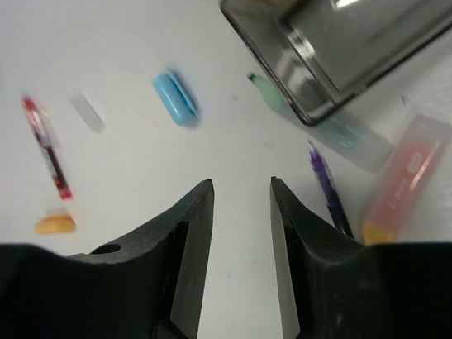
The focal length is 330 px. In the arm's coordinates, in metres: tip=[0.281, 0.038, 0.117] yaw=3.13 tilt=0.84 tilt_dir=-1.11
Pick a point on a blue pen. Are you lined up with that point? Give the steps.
Blue pen: at (320, 167)
Going straight down, the gripper lands at: (305, 152)
Error right in the image ≈ 0.010 m
Error up in the image ≈ -0.010 m
Image right, in the arm's axes = (cos(yaw), sin(yaw)) = (cos(3.13), sin(3.13)) = (-1.000, 0.012)
Image up, in the arm's axes = (-sin(yaw), cos(yaw)) = (-0.012, -1.000)
Move = error right * image right + error up * image up = 0.010 * (-1.000, 0.012) + (-0.010) * (-0.012, -1.000) = (-0.010, 0.010) m
New position = tip + move = (0.281, 0.038) + (-0.010, 0.010) = (0.271, 0.048) m
Length of the move = sqrt((-0.010)^2 + 0.010^2) = 0.014 m
Lined up (within 0.02 m)? 0.014 < 0.02, so yes
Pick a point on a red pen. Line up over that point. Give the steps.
Red pen: at (30, 107)
Going straight down, the gripper lands at: (305, 152)
Error right in the image ≈ -0.312 m
Error up in the image ≈ 0.030 m
Image right, in the arm's axes = (cos(yaw), sin(yaw)) = (cos(3.13), sin(3.13)) = (-1.000, 0.012)
Image up, in the arm's axes = (-sin(yaw), cos(yaw)) = (-0.012, -1.000)
Move = error right * image right + error up * image up = -0.312 * (-1.000, 0.012) + 0.030 * (-0.012, -1.000) = (0.312, -0.034) m
New position = tip + move = (0.281, 0.038) + (0.312, -0.034) = (0.593, 0.004) m
Length of the move = sqrt(0.312^2 + (-0.034)^2) = 0.314 m
Lined up to begin with (within 0.02 m)? 0.314 >= 0.02, so no
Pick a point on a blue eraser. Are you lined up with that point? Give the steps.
Blue eraser: at (178, 103)
Going straight down, the gripper lands at: (305, 152)
Error right in the image ≈ -0.090 m
Error up in the image ≈ 0.035 m
Image right, in the arm's axes = (cos(yaw), sin(yaw)) = (cos(3.13), sin(3.13)) = (-1.000, 0.012)
Image up, in the arm's axes = (-sin(yaw), cos(yaw)) = (-0.012, -1.000)
Move = error right * image right + error up * image up = -0.090 * (-1.000, 0.012) + 0.035 * (-0.012, -1.000) = (0.090, -0.036) m
New position = tip + move = (0.281, 0.038) + (0.090, -0.036) = (0.371, 0.002) m
Length of the move = sqrt(0.090^2 + (-0.036)^2) = 0.097 m
Lined up (within 0.02 m)? 0.097 >= 0.02, so no
